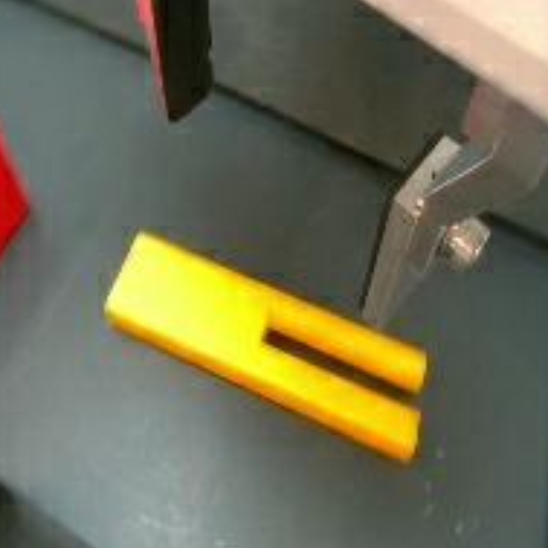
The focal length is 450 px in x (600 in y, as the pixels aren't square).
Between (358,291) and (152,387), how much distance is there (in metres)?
0.112

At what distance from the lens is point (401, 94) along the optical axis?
26.2 cm

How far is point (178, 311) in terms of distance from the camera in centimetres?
21.4

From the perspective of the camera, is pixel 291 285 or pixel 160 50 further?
pixel 291 285

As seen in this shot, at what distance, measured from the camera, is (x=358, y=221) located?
0.857ft

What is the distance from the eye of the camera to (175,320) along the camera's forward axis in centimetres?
21.2

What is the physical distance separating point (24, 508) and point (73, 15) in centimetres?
25.2

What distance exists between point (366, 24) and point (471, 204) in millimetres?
187

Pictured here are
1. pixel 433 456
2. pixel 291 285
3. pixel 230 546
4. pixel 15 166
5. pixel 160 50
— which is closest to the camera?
pixel 160 50

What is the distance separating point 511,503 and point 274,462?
10.6 centimetres

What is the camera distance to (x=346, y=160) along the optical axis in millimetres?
280

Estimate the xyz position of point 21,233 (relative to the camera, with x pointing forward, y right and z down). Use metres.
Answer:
(0.244, -0.140, -0.017)

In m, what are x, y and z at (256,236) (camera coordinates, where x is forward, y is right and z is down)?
(0.253, -0.010, -0.016)

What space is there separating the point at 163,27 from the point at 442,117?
17.6 cm

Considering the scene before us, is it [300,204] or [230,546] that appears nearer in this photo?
[230,546]

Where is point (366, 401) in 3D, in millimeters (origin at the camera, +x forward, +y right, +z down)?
(202, 41, 42)

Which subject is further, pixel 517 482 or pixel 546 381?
pixel 546 381

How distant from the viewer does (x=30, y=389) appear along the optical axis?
0.208m

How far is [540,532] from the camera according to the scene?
0.654ft

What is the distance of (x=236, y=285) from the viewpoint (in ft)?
0.729

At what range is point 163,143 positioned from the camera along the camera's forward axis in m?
0.277

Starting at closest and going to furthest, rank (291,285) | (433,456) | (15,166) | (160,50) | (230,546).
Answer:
(160,50) < (230,546) < (433,456) < (291,285) < (15,166)

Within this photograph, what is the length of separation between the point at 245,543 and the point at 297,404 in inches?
1.94
